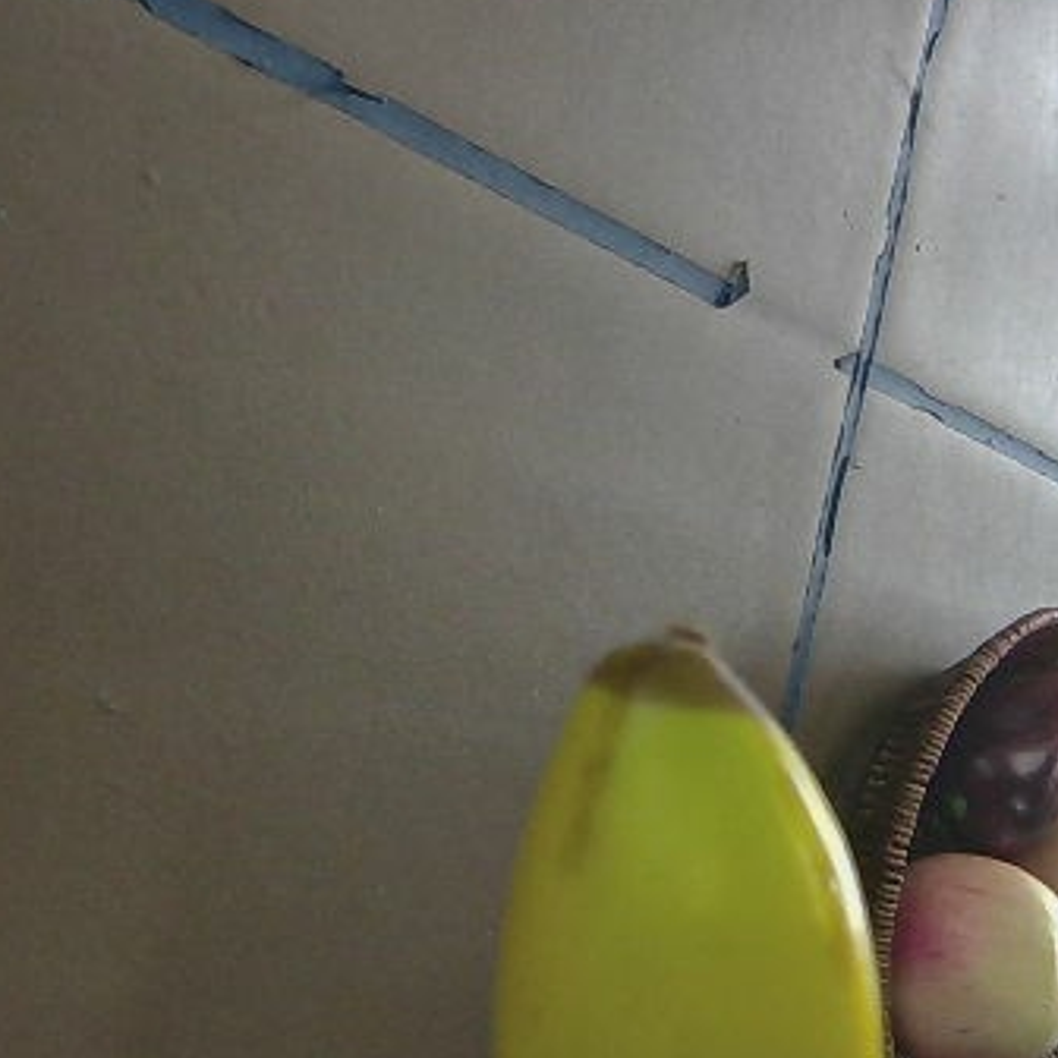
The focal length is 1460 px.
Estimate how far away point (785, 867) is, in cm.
14.6
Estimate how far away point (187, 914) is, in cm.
37.0
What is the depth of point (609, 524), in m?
0.47
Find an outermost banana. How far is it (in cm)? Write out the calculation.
Location: (684, 996)
Opposite edges: (511, 895), (861, 895)
Size in pixels = 861 - 511 = 350 px
Real size ≈ 3.7 cm
Distance from the camera = focal length * real size / size in pixels = 1460 * 3.7 / 350 = 15.4 cm
